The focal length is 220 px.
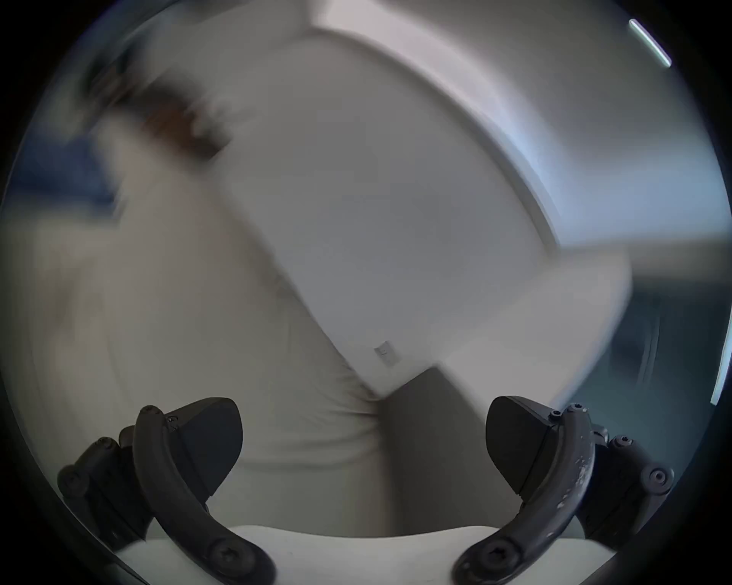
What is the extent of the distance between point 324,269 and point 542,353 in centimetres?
141.5

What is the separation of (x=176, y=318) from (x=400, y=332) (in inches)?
49.01

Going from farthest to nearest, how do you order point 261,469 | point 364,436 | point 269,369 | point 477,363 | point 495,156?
point 495,156, point 477,363, point 364,436, point 269,369, point 261,469

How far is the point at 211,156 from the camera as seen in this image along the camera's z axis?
4.087ft

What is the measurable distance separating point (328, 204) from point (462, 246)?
94.5 centimetres

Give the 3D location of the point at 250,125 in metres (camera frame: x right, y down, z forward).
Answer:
(-0.950, -1.375, 1.254)

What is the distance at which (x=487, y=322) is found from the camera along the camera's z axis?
4.635ft

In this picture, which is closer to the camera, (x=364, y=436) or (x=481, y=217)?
(x=364, y=436)

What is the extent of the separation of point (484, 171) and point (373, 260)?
45.97 inches

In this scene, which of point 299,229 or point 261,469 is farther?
point 299,229

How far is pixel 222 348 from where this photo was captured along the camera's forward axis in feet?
1.41

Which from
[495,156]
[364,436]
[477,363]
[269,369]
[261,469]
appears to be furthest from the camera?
[495,156]

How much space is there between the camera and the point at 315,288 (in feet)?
4.43

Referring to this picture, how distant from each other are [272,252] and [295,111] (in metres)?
1.19

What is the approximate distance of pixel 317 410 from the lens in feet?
2.24

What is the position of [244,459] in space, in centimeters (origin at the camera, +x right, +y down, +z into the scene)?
(-23.0, 31.6, 28.7)

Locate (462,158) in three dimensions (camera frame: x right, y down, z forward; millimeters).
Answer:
(747, -1044, 1359)

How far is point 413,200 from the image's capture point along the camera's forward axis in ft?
4.45

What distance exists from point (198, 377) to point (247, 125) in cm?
192.4

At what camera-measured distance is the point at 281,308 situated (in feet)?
3.07

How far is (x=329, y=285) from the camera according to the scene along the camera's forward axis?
4.444ft

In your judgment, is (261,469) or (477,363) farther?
(477,363)

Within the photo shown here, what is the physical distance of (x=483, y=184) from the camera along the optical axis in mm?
1375
